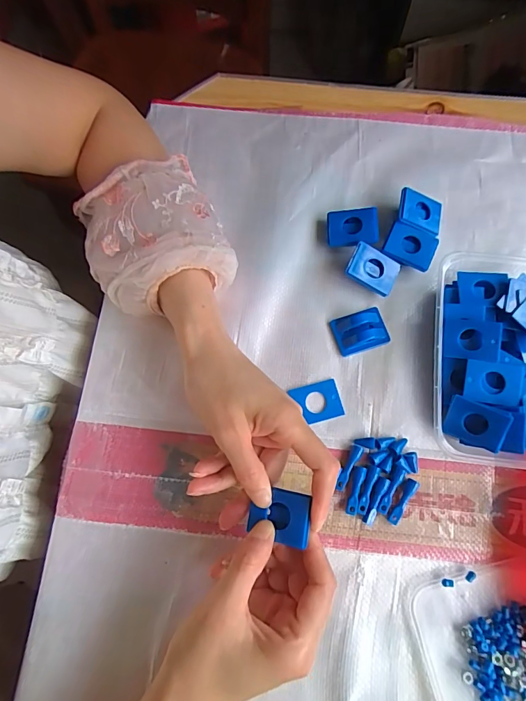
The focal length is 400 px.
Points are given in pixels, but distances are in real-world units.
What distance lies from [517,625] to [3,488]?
0.392 meters

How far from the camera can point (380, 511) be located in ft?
1.019

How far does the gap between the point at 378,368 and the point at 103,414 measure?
0.236 m

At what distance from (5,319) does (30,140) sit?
0.438 feet

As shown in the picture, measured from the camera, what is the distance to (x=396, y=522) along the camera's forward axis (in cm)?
31.4

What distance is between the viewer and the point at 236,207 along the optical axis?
0.387 metres

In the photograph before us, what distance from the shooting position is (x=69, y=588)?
1.005 ft

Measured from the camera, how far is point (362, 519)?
31.2cm

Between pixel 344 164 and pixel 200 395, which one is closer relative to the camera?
pixel 200 395

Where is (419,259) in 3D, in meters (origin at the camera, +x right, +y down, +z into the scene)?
(0.137, -0.080, 0.356)

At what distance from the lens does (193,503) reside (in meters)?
0.318

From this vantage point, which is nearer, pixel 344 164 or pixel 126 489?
pixel 126 489

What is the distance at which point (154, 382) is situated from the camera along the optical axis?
34.4 cm

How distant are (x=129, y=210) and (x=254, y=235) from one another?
0.120 m

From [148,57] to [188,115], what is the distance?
2.271 ft

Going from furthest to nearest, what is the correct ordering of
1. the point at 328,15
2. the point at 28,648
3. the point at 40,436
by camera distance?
the point at 328,15 > the point at 40,436 > the point at 28,648

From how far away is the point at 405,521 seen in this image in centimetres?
31.6

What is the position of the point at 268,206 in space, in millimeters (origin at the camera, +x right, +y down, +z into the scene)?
(6, -137, 385)

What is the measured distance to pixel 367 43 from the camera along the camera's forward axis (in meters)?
1.346

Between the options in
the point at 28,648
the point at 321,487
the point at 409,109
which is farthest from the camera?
the point at 409,109

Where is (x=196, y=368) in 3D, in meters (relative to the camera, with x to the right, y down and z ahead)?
(-0.047, 0.012, 0.285)

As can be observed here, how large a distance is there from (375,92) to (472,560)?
448 mm
